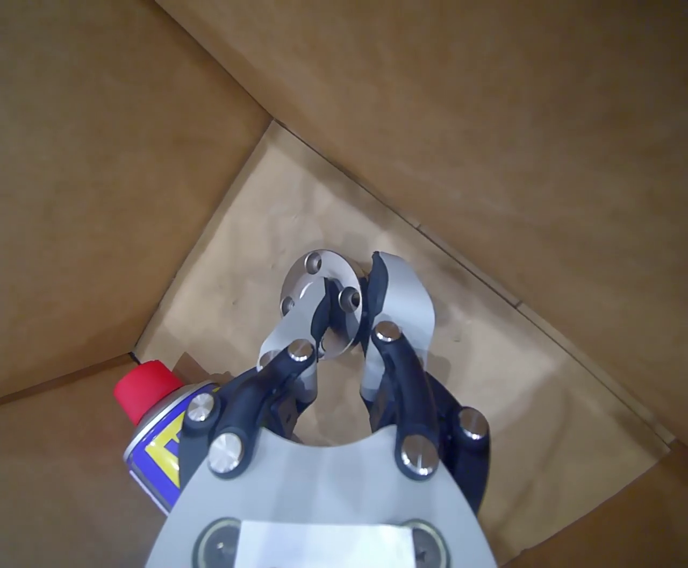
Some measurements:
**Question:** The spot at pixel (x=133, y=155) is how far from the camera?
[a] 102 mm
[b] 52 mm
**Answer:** a

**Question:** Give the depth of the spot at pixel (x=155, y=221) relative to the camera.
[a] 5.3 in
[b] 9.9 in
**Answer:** a

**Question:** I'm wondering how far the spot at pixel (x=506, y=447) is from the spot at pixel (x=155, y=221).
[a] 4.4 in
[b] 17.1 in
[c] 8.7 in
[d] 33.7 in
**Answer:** c

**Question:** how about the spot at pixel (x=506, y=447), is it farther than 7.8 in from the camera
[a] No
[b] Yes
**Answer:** a

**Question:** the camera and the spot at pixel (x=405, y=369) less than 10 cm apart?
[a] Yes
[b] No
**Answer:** a

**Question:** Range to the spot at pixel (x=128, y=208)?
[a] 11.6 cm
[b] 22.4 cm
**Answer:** a

